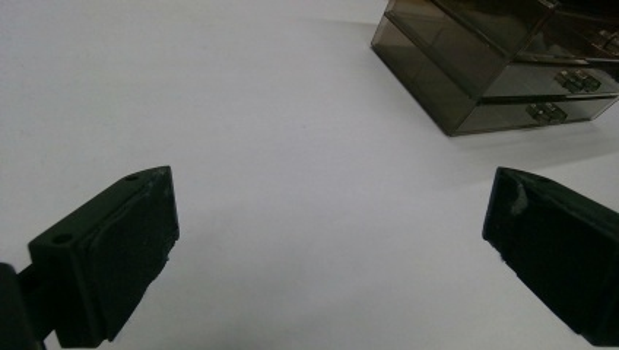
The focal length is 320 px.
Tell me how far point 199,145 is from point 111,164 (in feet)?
0.145

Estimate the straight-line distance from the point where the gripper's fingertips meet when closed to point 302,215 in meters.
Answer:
0.062

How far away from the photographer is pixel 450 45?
0.792 feet

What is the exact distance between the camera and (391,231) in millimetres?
179

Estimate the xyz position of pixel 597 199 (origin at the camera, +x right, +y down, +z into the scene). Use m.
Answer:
(0.238, 0.020, 0.260)

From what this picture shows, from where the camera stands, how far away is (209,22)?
270 millimetres

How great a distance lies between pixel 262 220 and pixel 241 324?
0.163 ft

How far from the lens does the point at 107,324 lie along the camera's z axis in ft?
0.203

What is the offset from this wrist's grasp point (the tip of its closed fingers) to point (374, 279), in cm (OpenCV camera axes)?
(2.2, 4.9, 4.5)

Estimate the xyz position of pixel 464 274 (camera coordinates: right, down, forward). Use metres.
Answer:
(0.085, 0.055, 0.173)

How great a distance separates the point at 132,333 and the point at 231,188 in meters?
0.077

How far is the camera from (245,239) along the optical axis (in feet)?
0.494

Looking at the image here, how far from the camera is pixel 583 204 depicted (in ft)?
0.230

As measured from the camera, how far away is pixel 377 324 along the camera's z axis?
0.142 m

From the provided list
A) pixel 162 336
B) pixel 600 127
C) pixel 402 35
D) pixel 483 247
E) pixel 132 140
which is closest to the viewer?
pixel 162 336

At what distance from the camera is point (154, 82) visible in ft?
0.669

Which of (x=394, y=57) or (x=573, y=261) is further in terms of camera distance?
(x=394, y=57)

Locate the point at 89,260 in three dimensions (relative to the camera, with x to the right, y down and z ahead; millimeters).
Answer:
(-40, 15, 57)

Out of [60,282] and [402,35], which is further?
[402,35]

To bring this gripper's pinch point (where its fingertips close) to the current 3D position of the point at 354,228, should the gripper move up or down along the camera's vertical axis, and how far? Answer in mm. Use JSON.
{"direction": "down", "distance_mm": 27}

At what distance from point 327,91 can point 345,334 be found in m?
0.178

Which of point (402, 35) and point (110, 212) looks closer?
point (110, 212)

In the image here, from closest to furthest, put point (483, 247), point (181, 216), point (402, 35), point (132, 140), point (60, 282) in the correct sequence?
point (60, 282), point (181, 216), point (132, 140), point (483, 247), point (402, 35)

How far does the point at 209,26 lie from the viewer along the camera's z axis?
0.871ft

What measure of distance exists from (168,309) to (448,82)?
0.241 m

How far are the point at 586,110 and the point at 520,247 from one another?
34.6 centimetres

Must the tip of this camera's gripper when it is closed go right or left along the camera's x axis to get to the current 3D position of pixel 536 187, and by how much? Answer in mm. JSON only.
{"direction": "right", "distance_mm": 46}
